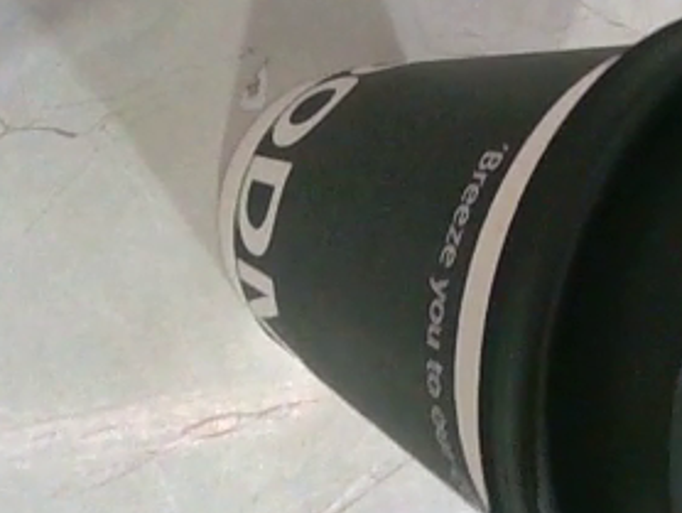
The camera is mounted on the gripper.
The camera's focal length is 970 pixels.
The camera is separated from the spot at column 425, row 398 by 12 centimetres.
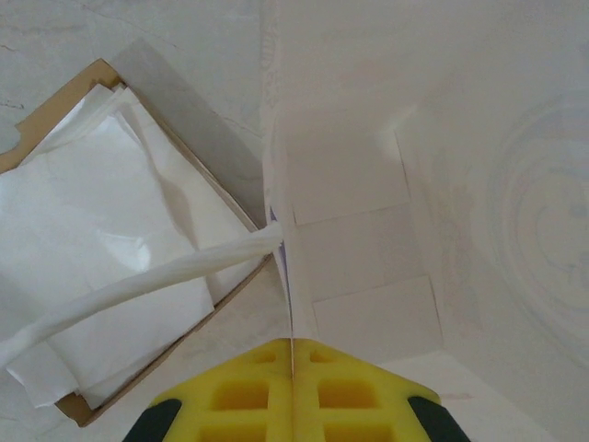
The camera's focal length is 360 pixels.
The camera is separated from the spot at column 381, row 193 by 33 centimetres.
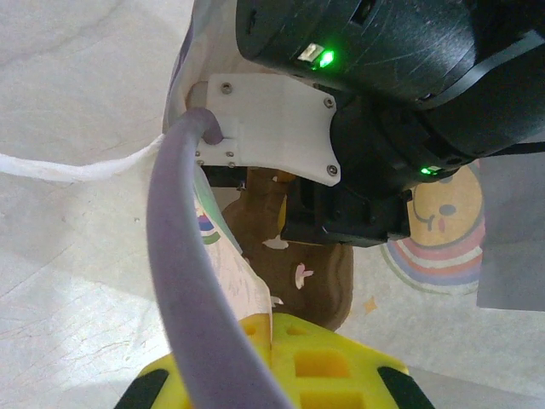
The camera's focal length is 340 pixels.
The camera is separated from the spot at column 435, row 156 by 14 centimetres.
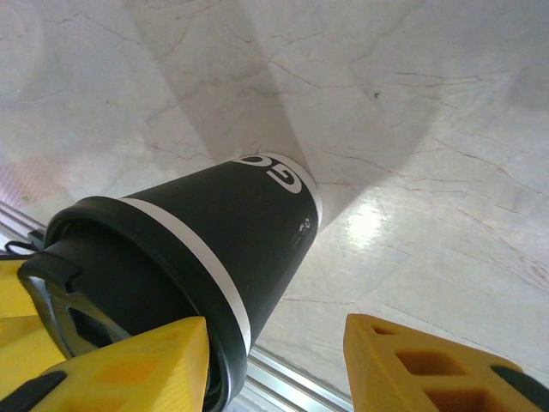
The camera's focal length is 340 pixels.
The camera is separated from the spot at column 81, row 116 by 28 centimetres.
